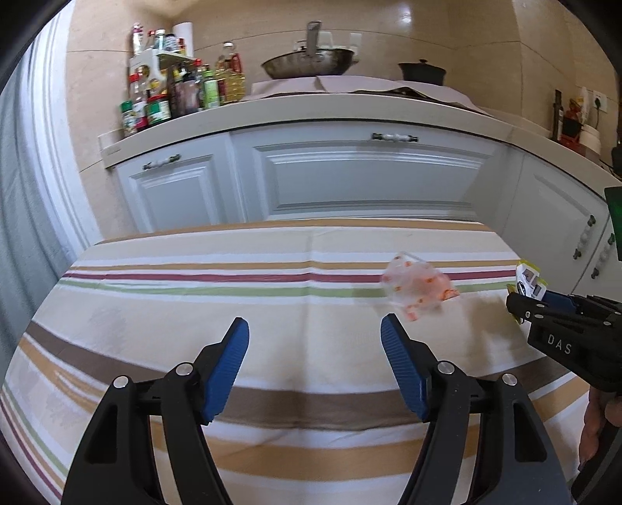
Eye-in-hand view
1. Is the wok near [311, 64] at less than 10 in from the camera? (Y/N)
N.
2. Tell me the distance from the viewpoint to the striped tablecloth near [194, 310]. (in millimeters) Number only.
204
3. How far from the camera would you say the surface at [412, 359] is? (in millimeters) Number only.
81
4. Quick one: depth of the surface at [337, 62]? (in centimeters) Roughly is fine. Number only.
54
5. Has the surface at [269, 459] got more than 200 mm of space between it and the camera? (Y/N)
N.
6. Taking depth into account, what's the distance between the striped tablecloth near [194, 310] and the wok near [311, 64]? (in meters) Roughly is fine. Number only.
0.70
